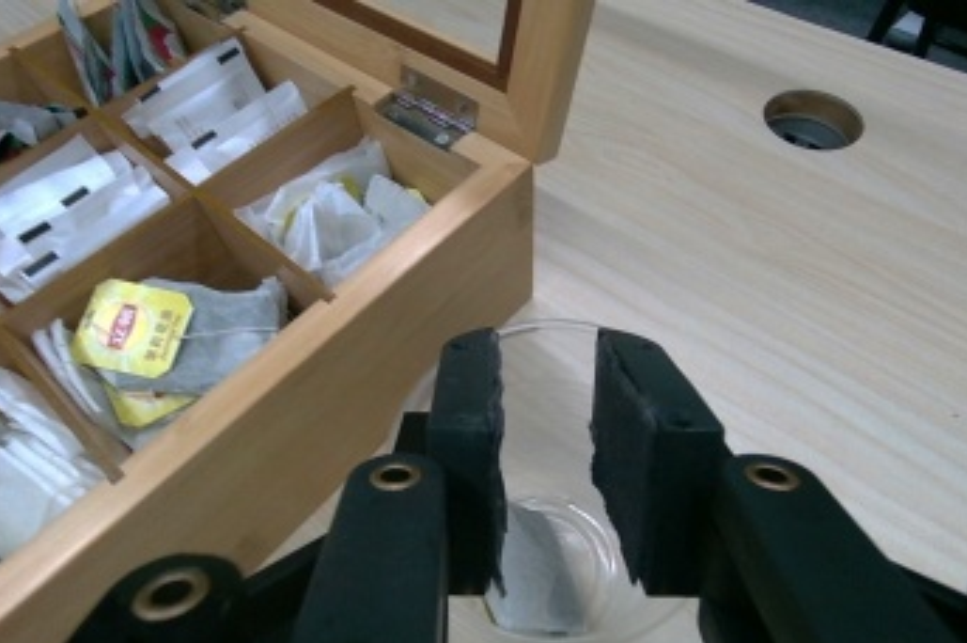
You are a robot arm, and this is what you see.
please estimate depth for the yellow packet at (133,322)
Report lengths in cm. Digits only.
18.9
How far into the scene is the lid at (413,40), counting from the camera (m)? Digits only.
0.217
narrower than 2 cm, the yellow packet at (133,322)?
no
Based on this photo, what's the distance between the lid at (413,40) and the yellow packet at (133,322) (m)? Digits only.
0.134
